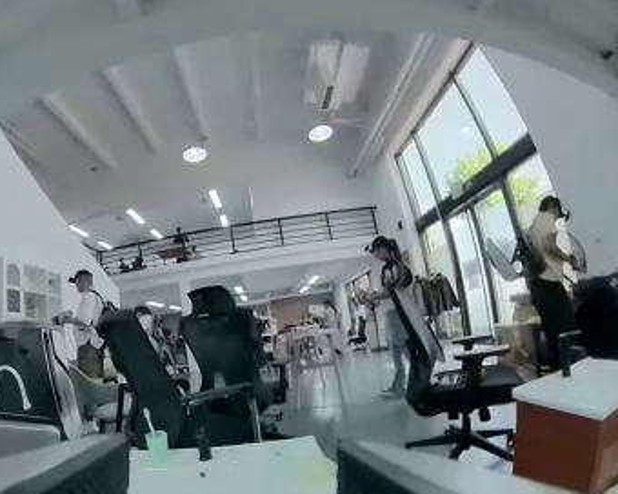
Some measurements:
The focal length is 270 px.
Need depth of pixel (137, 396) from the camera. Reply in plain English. The range from the camera to pixel (137, 396) is 90cm.
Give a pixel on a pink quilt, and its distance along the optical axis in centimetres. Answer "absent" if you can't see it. absent
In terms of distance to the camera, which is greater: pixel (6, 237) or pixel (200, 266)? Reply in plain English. Of the two, pixel (6, 237) and pixel (200, 266), the farther is pixel (200, 266).
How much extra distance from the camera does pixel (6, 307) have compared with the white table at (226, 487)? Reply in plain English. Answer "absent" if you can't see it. The extra depth of pixel (6, 307) over the white table at (226, 487) is 105cm.
